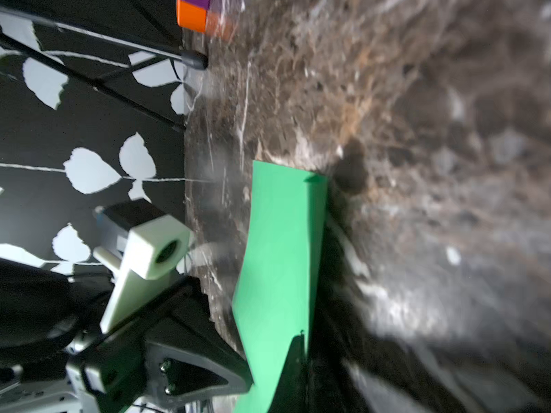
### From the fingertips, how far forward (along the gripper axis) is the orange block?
Still 0.269 meters.

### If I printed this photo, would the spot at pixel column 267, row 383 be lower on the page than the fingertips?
Yes.

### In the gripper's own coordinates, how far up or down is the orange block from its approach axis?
Just 0.157 meters up.

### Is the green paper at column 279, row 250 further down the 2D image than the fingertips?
No.

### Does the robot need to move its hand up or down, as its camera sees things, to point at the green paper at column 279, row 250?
Needs to go up.

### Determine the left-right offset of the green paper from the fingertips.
0.013 meters left.

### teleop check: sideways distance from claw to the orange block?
0.128 meters left, approximately.

